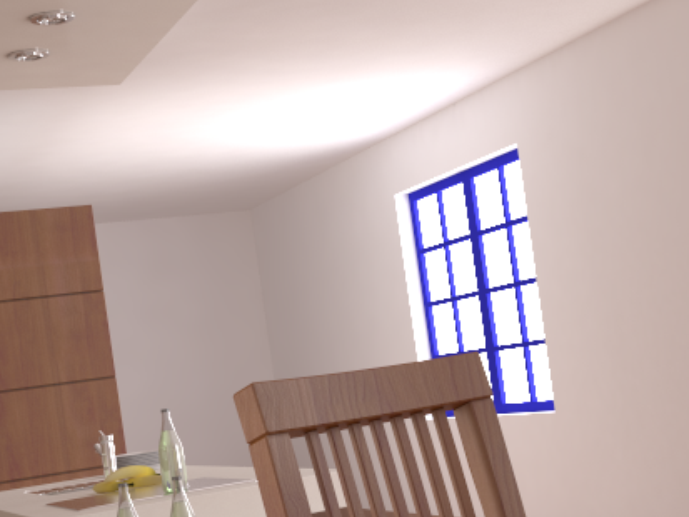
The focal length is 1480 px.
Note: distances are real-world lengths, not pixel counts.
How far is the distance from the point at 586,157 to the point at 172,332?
17.9ft

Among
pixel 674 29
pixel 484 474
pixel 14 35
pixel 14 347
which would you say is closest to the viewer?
pixel 484 474

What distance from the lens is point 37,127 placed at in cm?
760

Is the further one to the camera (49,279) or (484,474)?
(49,279)

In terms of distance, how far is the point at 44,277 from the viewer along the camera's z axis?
6.86 metres

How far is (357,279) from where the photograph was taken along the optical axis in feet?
33.2

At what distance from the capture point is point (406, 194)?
9.41 meters

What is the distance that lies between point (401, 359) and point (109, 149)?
7.71ft

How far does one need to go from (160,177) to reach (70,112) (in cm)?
247

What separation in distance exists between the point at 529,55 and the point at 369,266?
2.85 m

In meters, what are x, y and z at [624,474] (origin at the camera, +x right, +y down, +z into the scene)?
(1.36, 1.05, 7.07)

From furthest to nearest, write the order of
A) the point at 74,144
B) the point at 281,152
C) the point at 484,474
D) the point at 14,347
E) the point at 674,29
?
the point at 281,152 → the point at 74,144 → the point at 14,347 → the point at 674,29 → the point at 484,474

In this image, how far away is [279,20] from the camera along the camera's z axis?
19.8 feet

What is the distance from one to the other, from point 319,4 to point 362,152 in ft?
13.0

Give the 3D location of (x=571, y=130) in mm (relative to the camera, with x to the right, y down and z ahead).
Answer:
(1114, -626, 7243)

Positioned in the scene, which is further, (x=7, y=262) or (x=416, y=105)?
(x=416, y=105)

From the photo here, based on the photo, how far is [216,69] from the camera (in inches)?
267

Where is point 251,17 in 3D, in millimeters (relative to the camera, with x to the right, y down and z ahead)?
(-359, -940, 5923)

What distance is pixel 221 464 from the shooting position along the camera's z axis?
467 inches

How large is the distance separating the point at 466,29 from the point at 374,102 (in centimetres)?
156

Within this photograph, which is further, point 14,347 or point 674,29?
point 14,347

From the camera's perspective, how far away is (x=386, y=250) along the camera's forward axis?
9.60 meters

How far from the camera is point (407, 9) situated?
20.0 feet
